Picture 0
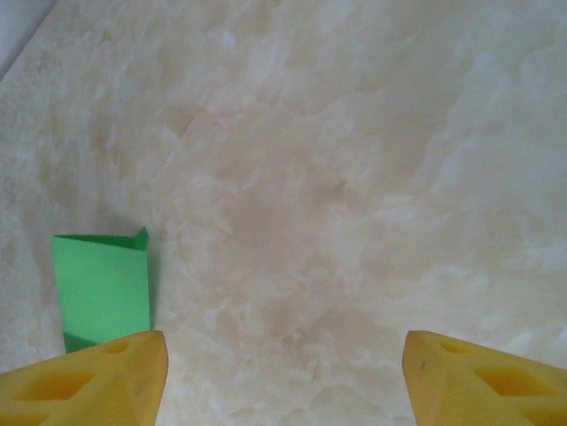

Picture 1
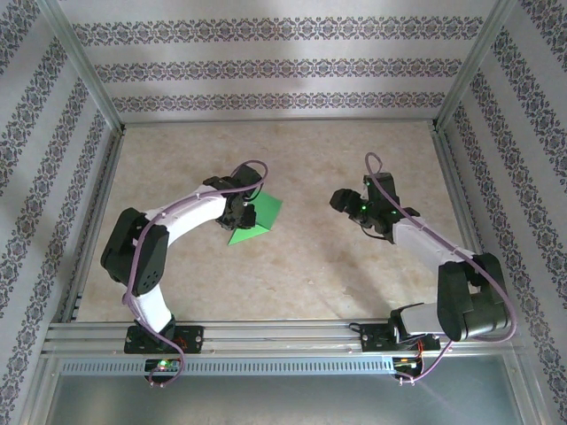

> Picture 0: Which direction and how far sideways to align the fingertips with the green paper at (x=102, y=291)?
Approximately 14.9 cm left.
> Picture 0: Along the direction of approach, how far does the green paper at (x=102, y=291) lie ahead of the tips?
Around 16.2 cm forward.
